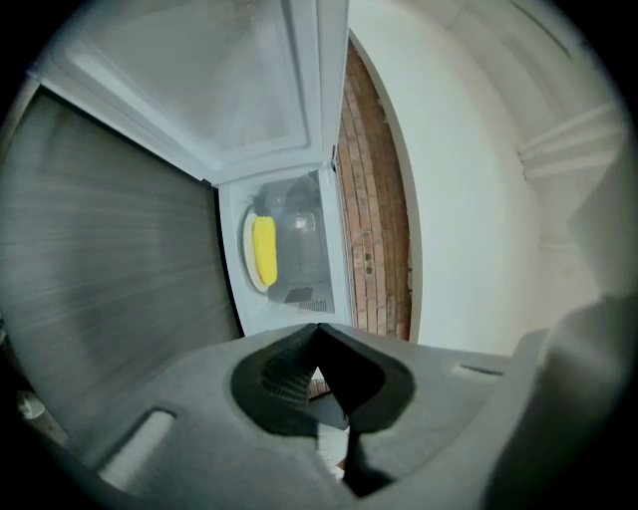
Query: Give an estimate of the distance between the spot at pixel (236,337) and the spot at pixel (245,235). In cm, please.
Result: The distance is about 22.7 cm.
Query: How far does the camera sit from the pale round turntable, in cm? It may not be in the frame, in which case answer "null".
Result: It's 28.8 cm away.
